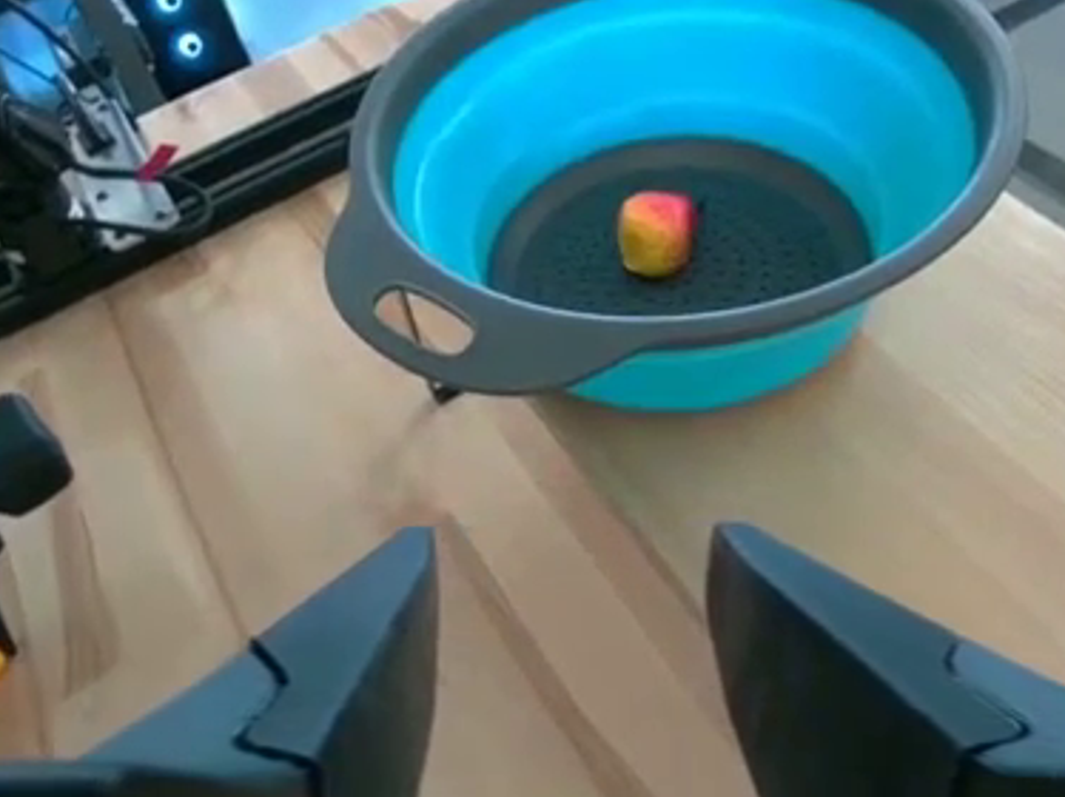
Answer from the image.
The breadth of the tiny red fruit @ (653, 229) is about 2.7 centimetres.
The z-distance from the camera to the tiny red fruit @ (653, 229) is 32.5 centimetres.
